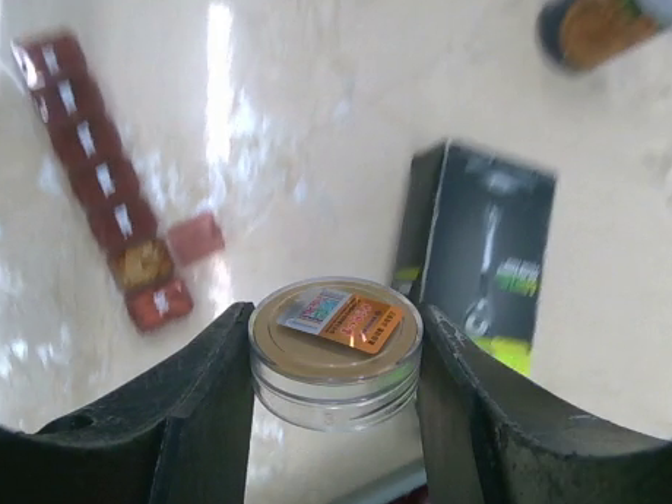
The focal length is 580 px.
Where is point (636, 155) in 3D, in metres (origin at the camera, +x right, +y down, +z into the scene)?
(0.281, -0.090, 0.530)

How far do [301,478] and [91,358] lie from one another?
168mm

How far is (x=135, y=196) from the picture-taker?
1.215 ft

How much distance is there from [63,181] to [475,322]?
296 millimetres

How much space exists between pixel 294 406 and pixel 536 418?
59 mm

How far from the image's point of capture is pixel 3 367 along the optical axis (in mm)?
362

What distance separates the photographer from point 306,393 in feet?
0.38

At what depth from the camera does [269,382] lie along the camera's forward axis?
0.12 metres

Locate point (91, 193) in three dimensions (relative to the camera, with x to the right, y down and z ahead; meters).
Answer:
(-0.155, -0.037, 0.364)

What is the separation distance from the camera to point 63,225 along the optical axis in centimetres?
37.8

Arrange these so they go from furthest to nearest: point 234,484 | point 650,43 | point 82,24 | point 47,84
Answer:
point 650,43 → point 82,24 → point 47,84 → point 234,484

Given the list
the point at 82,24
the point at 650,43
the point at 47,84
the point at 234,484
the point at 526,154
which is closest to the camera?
the point at 234,484

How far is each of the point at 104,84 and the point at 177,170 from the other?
7.6cm

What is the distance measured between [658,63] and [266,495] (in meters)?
0.53

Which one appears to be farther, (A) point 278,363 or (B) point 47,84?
(B) point 47,84

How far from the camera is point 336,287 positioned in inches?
5.74

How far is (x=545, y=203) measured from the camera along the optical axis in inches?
16.95

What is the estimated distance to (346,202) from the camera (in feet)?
1.44

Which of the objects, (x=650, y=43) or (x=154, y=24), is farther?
(x=650, y=43)

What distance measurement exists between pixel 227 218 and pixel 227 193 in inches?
0.71

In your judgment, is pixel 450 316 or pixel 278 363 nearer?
pixel 278 363

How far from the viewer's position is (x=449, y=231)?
1.329 ft

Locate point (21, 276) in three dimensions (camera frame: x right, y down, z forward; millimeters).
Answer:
(-202, 16, 369)
